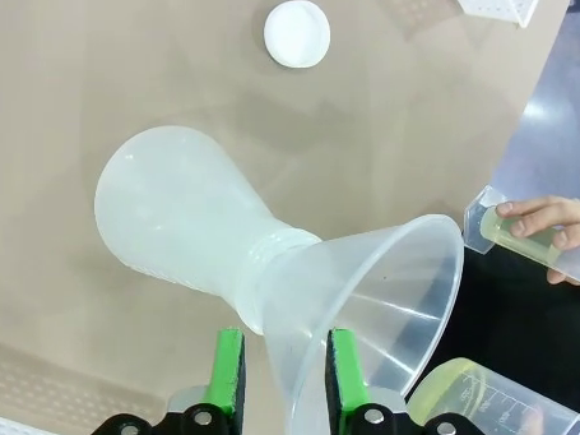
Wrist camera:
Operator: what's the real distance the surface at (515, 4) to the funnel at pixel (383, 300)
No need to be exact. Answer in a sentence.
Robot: The distance separating the surface at (515, 4) and the funnel at pixel (383, 300) is roughly 39 cm.
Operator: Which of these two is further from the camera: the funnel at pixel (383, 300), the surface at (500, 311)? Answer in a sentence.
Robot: Out of the funnel at pixel (383, 300) and the surface at (500, 311), the one further from the camera is the surface at (500, 311).
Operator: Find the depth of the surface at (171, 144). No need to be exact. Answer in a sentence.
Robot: The surface at (171, 144) is at a depth of 31 cm.
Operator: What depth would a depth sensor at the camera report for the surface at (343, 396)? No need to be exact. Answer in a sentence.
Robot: The scene depth at the surface at (343, 396) is 12 cm.
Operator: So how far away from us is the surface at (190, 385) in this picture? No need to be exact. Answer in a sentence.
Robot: Seen from the camera, the surface at (190, 385) lies at a depth of 38 cm.
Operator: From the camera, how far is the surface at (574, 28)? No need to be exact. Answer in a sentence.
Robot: Relative to the camera, the surface at (574, 28) sits at a depth of 241 cm.
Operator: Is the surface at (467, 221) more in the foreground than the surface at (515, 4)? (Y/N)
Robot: N
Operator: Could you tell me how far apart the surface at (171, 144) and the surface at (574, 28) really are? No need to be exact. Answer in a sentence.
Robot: The distance separating the surface at (171, 144) and the surface at (574, 28) is roughly 307 cm.
